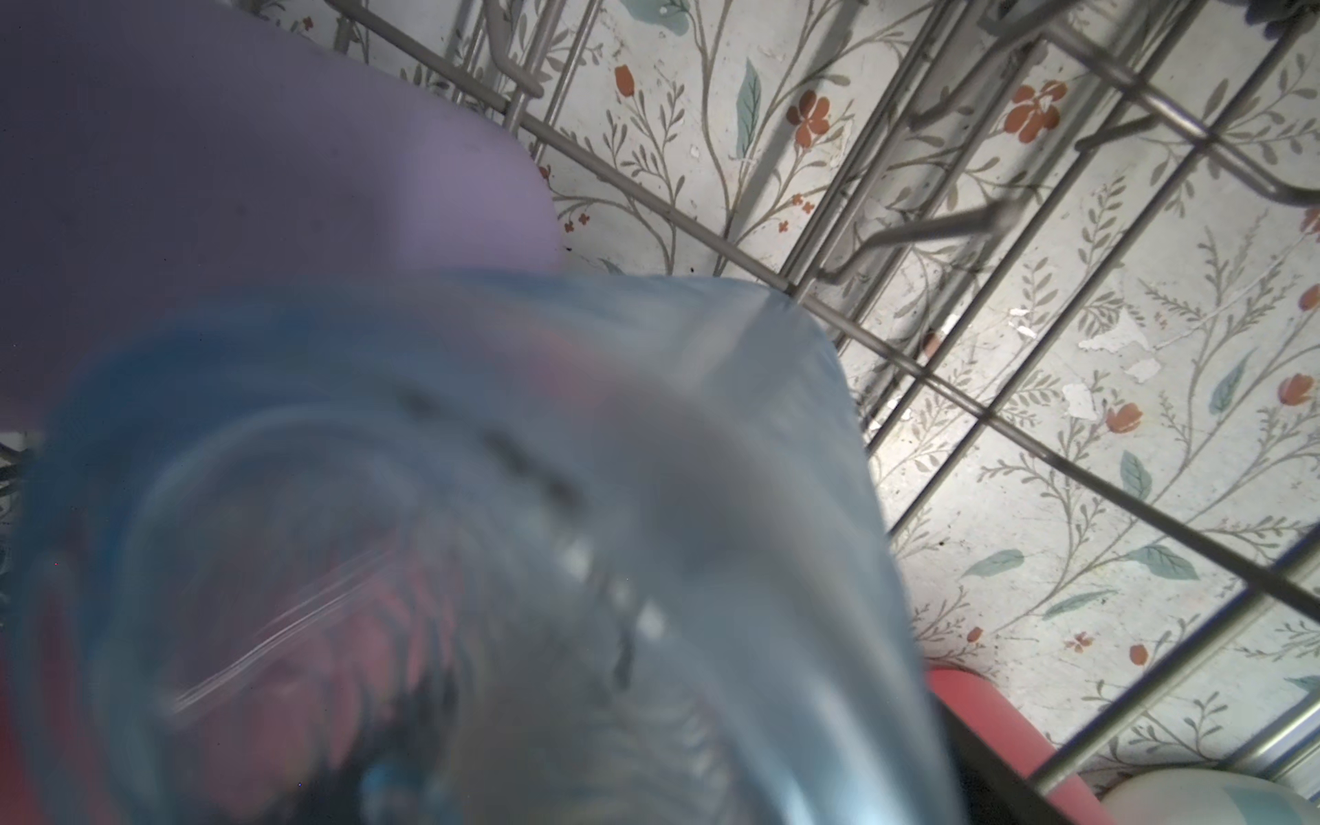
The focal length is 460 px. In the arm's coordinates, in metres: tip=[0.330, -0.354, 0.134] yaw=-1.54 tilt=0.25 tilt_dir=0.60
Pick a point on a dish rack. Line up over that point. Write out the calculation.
Dish rack: pixel (1033, 29)
Going straight down, the gripper lands at: (691, 463)
Gap right in the image: about 0.111 m
Gap up in the image: about 0.149 m
Image right, in the arm's axes = (cos(yaw), sin(yaw)) = (cos(-1.54), sin(-1.54)) = (0.031, -1.000)
Image up, in the arm's axes = (-sin(yaw), cos(yaw)) = (1.000, 0.031)
Move = gap right * image right + gap up * image up = 0.111 * (0.031, -1.000) + 0.149 * (1.000, 0.031) = (0.152, -0.106) m
New position = tip + move = (0.330, -0.354) + (0.152, -0.106) = (0.482, -0.460) m
Distance to move = sqrt(0.152^2 + (-0.106)^2) = 0.185 m
Lined up already (within 0.02 m)? 0.185 >= 0.02, so no
